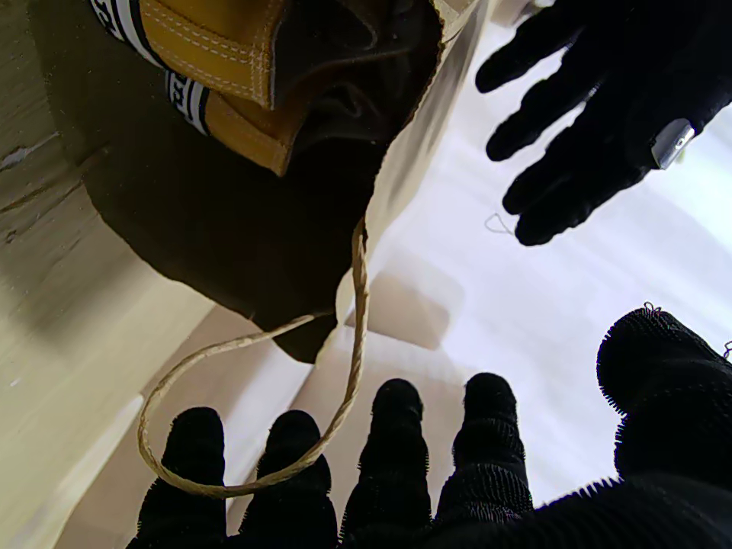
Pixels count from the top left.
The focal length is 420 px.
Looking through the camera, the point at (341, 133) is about 24.1 cm away.
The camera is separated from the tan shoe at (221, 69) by 13.8 cm.
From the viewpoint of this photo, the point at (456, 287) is 55.0 cm away.
